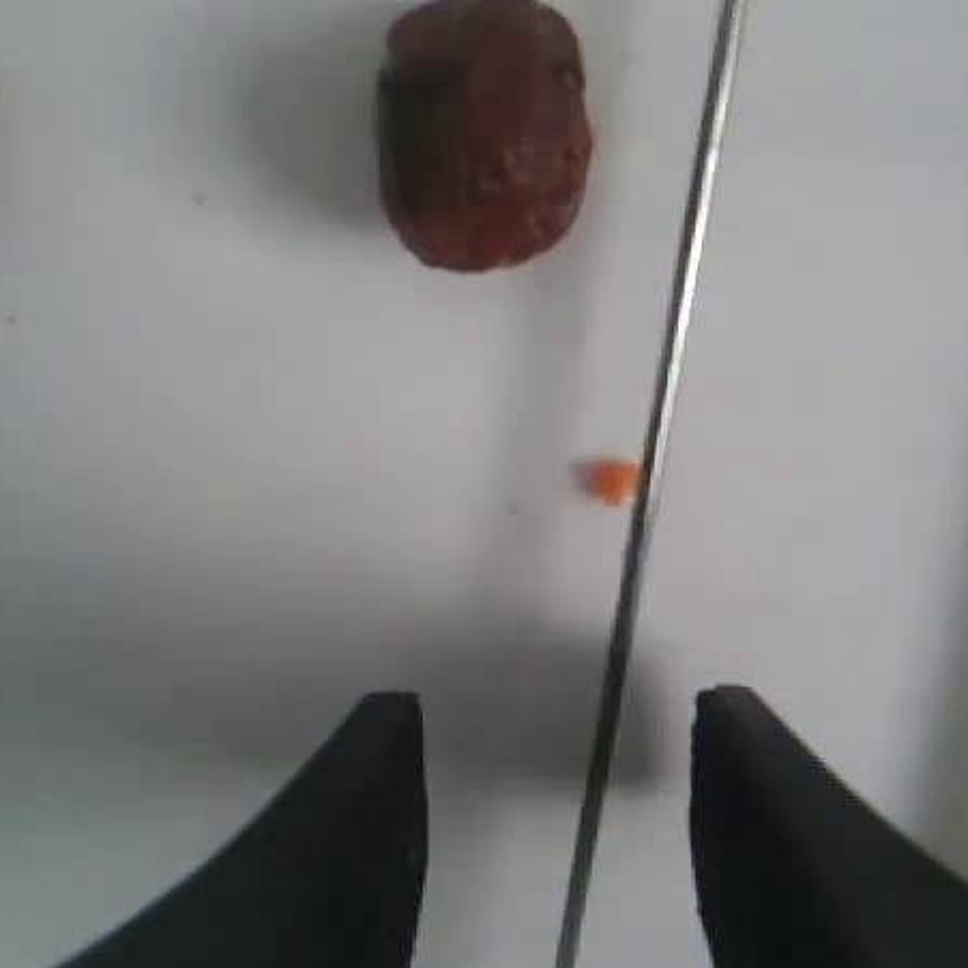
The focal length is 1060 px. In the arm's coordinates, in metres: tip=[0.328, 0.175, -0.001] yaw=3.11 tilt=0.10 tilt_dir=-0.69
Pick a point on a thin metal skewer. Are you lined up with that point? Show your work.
Thin metal skewer: pixel (591, 805)
Where the gripper would land: (566, 723)
Gap right in the picture ≈ 0.003 m
Gap up in the picture ≈ -0.011 m
Picture right, in the arm's axes = (cos(yaw), sin(yaw)) = (cos(3.11), sin(3.11)) = (-1.000, 0.032)
Picture up, in the arm's axes = (-sin(yaw), cos(yaw)) = (-0.032, -1.000)
Move = gap right × picture right + gap up × picture up = 0.003 × (-1.000, 0.032) + (-0.011) × (-0.032, -1.000) = (-0.003, 0.011) m
Target = tip + move = (0.328, 0.175) + (-0.003, 0.011) = (0.325, 0.186) m
Length of the move = √((-0.003)² + 0.011²) = 0.011 m
Lined up (within 0.02 m)? 0.011 < 0.02, so yes
